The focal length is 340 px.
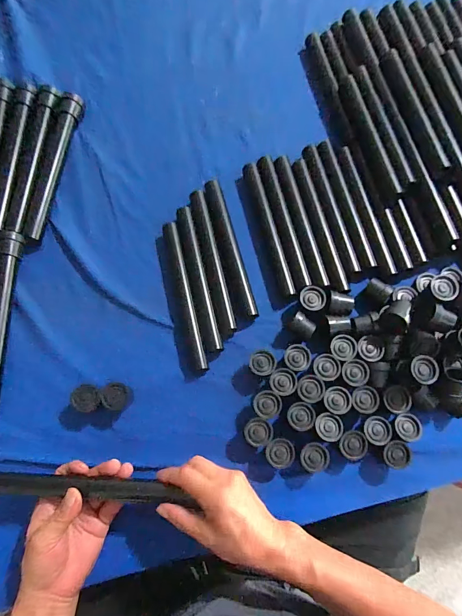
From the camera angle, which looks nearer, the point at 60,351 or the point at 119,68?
the point at 60,351

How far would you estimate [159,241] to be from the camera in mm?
523

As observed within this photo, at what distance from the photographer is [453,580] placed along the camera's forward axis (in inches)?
35.23

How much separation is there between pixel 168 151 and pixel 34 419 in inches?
17.24

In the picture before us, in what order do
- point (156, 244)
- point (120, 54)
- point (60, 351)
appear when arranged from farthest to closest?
1. point (120, 54)
2. point (156, 244)
3. point (60, 351)

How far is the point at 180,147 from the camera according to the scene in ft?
1.899

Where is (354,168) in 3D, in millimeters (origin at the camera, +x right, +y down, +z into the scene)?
(189, -206, 565)

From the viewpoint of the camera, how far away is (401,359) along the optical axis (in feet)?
1.449

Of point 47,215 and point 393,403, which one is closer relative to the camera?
point 393,403

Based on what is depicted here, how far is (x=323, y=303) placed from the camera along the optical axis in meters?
0.471

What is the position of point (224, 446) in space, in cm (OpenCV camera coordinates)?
(-0.9, 18.1, 41.6)

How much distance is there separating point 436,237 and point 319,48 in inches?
15.14

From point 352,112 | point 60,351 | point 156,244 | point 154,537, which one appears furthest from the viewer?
point 352,112

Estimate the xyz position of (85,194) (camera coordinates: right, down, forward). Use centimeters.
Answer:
(-21.9, -16.4, 54.6)

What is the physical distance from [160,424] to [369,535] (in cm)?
36.5

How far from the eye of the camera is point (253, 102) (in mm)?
619

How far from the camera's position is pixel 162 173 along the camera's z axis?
1.847 feet

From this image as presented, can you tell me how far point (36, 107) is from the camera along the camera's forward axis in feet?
1.885

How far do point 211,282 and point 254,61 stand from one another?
421 mm

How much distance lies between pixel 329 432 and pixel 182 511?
7.78 inches

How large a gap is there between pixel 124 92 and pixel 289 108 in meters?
0.269

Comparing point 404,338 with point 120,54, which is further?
point 120,54

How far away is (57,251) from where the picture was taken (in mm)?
505
